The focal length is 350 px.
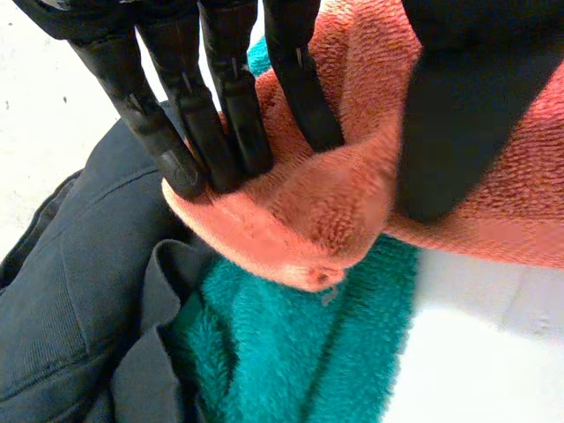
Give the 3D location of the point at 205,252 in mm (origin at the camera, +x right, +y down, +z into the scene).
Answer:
(-32, 16, 142)

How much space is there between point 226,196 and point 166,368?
5.9 cm

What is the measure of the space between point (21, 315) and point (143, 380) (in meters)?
0.054

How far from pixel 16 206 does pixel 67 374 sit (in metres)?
0.469

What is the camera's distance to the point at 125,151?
15.7 cm

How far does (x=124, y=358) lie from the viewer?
124 millimetres

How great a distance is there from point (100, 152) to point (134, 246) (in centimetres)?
5.5

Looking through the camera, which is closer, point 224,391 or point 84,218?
point 224,391

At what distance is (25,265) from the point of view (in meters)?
0.152

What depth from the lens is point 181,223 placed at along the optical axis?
15.2 cm

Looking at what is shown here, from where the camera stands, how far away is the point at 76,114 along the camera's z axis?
484 millimetres

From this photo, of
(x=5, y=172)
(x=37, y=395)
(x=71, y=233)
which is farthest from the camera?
(x=5, y=172)

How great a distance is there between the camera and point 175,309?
0.403 ft

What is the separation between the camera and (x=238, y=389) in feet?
0.373

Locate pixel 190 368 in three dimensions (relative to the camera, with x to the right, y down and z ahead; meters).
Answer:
(-0.032, 0.054, 0.120)

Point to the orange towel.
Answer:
(335,212)

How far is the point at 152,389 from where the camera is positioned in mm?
112

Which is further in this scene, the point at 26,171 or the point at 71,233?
the point at 26,171
